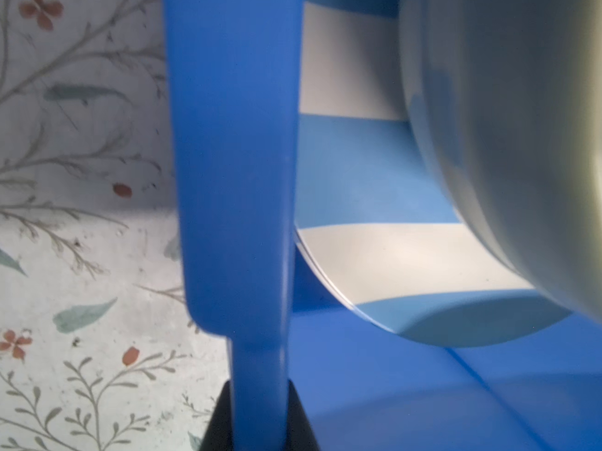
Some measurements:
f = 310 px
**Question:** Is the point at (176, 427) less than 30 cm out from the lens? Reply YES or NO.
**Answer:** YES

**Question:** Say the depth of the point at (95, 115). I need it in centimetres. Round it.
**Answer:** 12 cm

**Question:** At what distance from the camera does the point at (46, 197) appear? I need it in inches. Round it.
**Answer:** 5 in

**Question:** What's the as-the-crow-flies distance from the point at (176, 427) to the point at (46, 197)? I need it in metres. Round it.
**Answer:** 0.14 m

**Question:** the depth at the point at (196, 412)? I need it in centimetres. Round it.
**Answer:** 18 cm

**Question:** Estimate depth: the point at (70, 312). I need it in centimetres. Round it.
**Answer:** 14 cm

